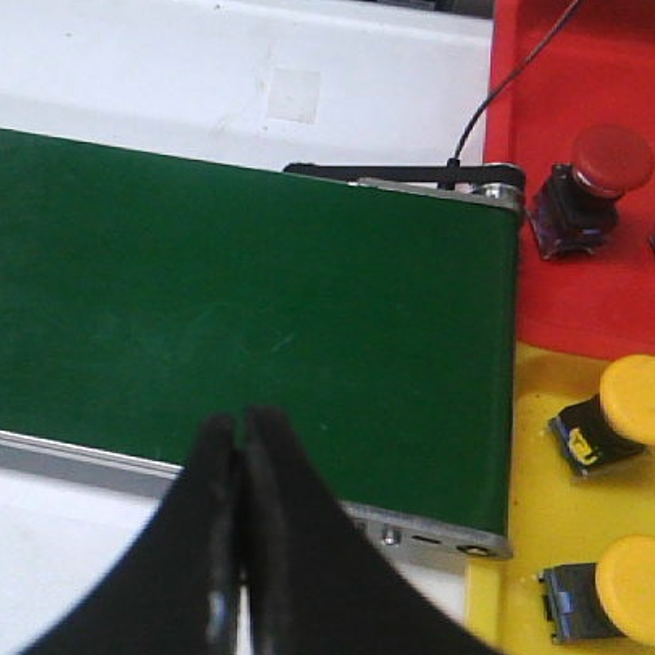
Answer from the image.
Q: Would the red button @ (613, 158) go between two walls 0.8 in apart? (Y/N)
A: N
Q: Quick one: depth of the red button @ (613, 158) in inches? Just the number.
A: 14.6
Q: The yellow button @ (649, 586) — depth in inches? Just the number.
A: 11.2
